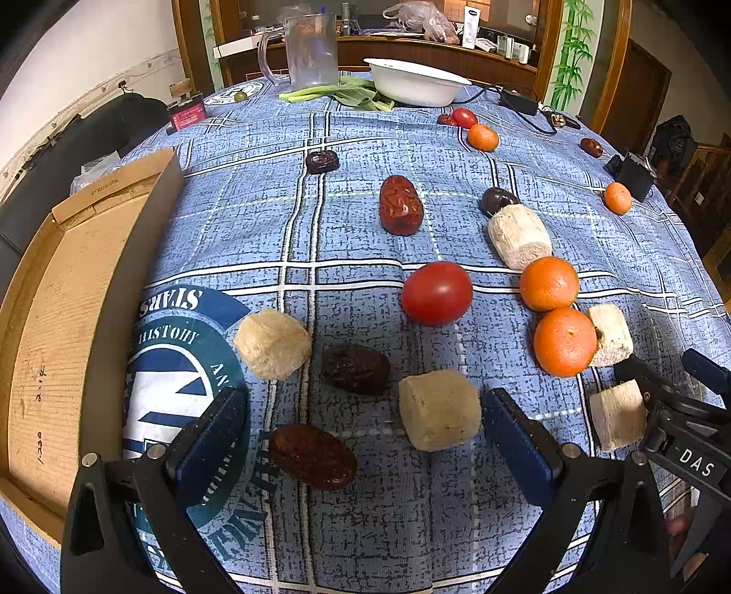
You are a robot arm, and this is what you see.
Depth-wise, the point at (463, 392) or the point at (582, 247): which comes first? The point at (463, 392)
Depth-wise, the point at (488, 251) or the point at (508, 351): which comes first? The point at (508, 351)
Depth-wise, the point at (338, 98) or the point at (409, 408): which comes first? The point at (409, 408)
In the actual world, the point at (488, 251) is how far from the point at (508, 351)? 2.7 in
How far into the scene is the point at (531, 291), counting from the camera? 4.8 in
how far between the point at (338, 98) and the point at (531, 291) 14.4 in
